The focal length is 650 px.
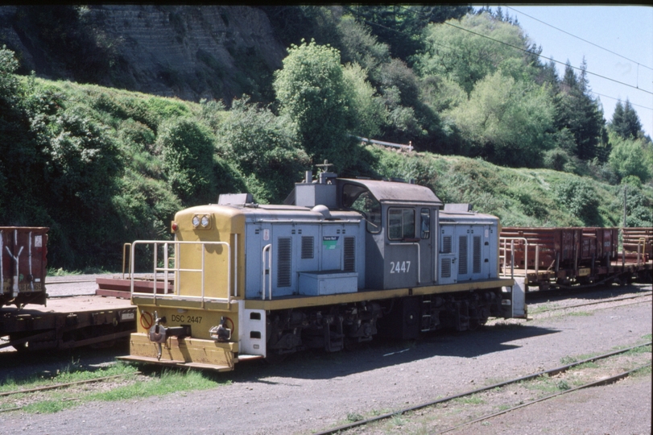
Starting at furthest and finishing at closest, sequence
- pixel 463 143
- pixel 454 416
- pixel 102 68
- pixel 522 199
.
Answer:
pixel 463 143 > pixel 522 199 > pixel 102 68 > pixel 454 416

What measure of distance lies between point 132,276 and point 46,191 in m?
16.7

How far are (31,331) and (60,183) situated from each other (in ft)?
51.4

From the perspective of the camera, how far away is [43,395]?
27.7 feet

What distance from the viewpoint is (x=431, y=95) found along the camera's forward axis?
75250 millimetres

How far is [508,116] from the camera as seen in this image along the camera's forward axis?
70062 millimetres

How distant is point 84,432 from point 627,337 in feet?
38.1

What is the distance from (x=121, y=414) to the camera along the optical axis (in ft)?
24.7

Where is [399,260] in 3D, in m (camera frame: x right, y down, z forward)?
(1.36, 0.80, 12.05)

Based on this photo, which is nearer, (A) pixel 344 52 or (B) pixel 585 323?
(B) pixel 585 323

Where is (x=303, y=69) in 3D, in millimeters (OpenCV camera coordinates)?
(-1522, -9630, 42219)

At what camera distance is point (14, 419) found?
7285 millimetres

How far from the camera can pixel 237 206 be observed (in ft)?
34.7

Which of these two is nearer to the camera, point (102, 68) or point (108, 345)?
point (108, 345)

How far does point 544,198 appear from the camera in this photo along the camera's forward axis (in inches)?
2055

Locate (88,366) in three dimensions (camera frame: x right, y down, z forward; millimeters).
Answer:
(-3870, 2421, 10555)

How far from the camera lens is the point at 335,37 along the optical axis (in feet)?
220

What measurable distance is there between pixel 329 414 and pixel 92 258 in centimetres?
2003

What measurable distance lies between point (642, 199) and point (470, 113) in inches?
1059

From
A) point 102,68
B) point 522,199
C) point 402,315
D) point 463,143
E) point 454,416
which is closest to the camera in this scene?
point 454,416

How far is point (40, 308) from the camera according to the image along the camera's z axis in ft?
37.1

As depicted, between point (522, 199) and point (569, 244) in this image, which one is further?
point (522, 199)

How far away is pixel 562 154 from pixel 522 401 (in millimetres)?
68169
